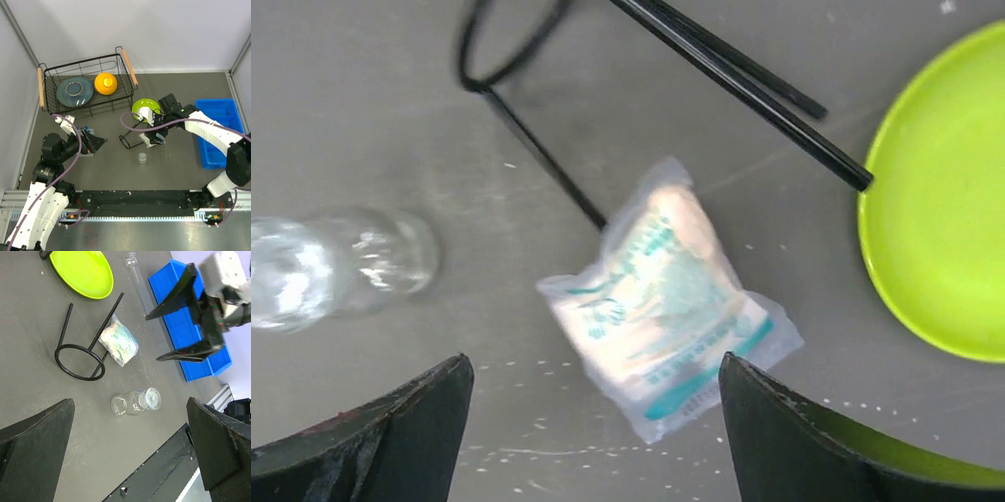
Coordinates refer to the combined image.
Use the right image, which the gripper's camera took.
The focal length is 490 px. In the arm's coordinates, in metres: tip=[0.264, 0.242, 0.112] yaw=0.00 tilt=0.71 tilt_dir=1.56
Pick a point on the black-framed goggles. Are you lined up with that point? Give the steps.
Black-framed goggles: at (509, 43)
Spot straight below the gripper: (595, 326)
Offset right in the image ≈ -0.040 m
Offset up in the image ≈ 0.125 m
Image right, in the arm's axes = (cos(yaw), sin(yaw)) = (cos(0.00), sin(0.00)) = (1.000, 0.000)
Image up, in the arm's axes = (-sin(yaw), cos(yaw)) = (0.000, 1.000)
Move = offset right * image right + offset up * image up = -0.040 * (1.000, 0.000) + 0.125 * (0.000, 1.000) = (-0.040, 0.125) m
Goal = tip + move = (0.264, 0.242) + (-0.040, 0.125) = (0.224, 0.367) m
Distance to move = sqrt((-0.040)^2 + 0.125^2) = 0.131 m
Lined up (within 0.02 m)? 0.131 >= 0.02, so no
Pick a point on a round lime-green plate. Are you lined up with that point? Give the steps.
Round lime-green plate: at (943, 211)
Spot straight below the gripper: (595, 326)
Offset right in the image ≈ 0.164 m
Offset up in the image ≈ 0.051 m
Image right, in the arm's axes = (cos(yaw), sin(yaw)) = (cos(0.00), sin(0.00)) = (1.000, 0.000)
Image up, in the arm's axes = (-sin(yaw), cos(yaw)) = (0.000, 1.000)
Move = offset right * image right + offset up * image up = 0.164 * (1.000, 0.000) + 0.051 * (0.000, 1.000) = (0.164, 0.051) m
Goal = tip + move = (0.264, 0.242) + (0.164, 0.051) = (0.428, 0.293) m
Distance to move = sqrt(0.164^2 + 0.051^2) = 0.172 m
Lined up (within 0.02 m)? 0.172 >= 0.02, so no
